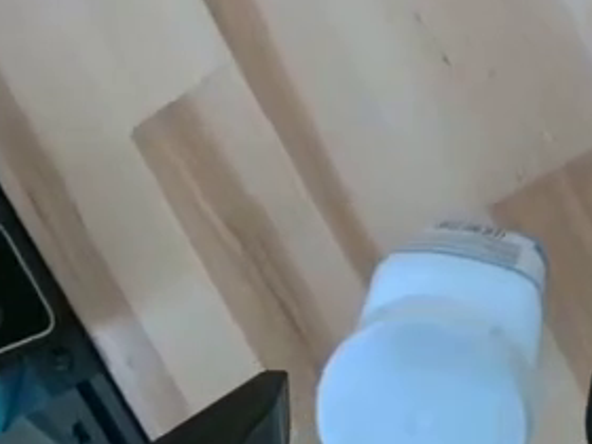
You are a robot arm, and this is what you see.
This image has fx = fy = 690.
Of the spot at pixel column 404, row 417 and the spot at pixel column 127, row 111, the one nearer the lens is the spot at pixel column 404, row 417.
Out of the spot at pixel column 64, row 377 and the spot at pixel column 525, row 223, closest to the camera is the spot at pixel column 525, row 223.
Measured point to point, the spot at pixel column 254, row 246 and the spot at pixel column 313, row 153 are 3.5 centimetres apart.
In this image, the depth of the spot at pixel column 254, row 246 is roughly 21.9 centimetres.
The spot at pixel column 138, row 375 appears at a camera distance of 24.2 centimetres.
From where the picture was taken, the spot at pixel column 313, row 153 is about 20.8 centimetres away.
